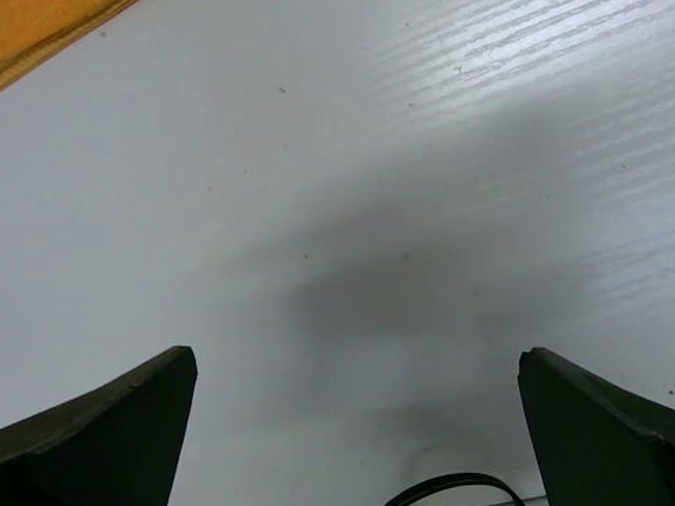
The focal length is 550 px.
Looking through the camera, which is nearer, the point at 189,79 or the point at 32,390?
the point at 189,79

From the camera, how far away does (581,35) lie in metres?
0.169

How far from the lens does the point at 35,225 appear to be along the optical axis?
254 millimetres

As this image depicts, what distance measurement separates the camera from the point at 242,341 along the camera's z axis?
0.778ft

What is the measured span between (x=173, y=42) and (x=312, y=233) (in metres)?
0.089

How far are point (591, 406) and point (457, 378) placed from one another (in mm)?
115

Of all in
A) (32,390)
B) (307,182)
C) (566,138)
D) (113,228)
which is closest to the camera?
(566,138)

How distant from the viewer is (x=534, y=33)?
0.173 meters

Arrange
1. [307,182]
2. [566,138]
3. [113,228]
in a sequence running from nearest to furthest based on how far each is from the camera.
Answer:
1. [566,138]
2. [307,182]
3. [113,228]

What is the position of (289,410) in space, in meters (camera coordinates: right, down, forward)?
(-0.021, 0.070, 0.239)

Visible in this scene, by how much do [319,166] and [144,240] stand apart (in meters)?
0.087

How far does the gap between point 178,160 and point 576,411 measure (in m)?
0.176

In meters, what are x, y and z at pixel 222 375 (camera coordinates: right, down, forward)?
(-0.051, 0.055, 0.245)

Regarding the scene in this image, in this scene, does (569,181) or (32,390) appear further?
(32,390)

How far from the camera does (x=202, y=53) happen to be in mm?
208

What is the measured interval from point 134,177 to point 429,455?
170 millimetres

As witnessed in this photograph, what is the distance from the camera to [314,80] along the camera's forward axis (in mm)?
198

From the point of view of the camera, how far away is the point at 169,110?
0.219 m

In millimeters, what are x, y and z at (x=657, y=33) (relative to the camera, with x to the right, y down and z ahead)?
(98, -67, 163)

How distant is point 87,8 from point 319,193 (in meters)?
0.111

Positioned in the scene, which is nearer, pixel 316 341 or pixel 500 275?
pixel 500 275

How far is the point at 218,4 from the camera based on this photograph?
0.202 metres

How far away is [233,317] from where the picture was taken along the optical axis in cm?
23.5
